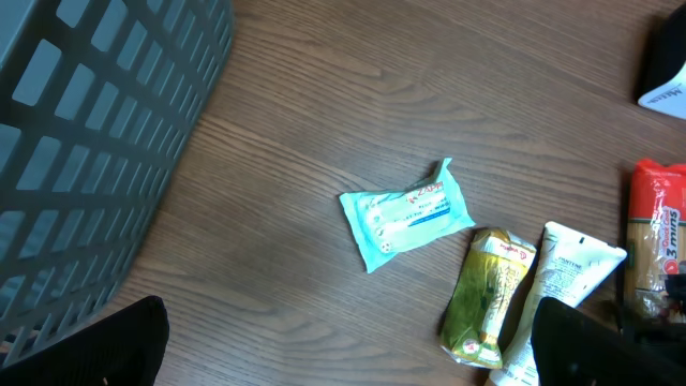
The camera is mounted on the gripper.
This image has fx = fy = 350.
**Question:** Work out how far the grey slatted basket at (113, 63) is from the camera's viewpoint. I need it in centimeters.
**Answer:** The depth is 17.7 centimeters.

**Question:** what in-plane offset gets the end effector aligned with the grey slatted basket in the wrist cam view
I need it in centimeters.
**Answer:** Translate 11.9 centimeters to the left and 5.5 centimeters up.

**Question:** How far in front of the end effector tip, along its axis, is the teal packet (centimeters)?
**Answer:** Looks like 23.1 centimeters.

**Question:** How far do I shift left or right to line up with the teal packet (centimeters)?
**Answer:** Close to 5.4 centimeters to the right.

